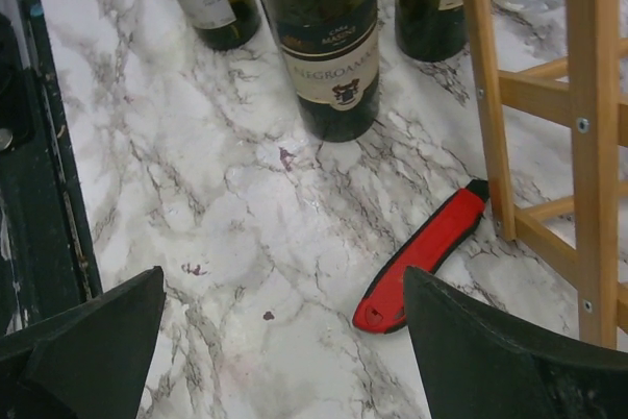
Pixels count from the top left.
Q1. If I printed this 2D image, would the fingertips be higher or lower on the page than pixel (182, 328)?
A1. higher

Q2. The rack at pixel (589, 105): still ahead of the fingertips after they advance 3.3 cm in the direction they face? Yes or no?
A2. yes

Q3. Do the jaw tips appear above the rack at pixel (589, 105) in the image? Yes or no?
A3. no

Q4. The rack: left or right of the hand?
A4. right

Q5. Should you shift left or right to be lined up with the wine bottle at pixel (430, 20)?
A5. right

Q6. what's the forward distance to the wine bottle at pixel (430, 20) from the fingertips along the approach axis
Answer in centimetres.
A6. 27.8 cm

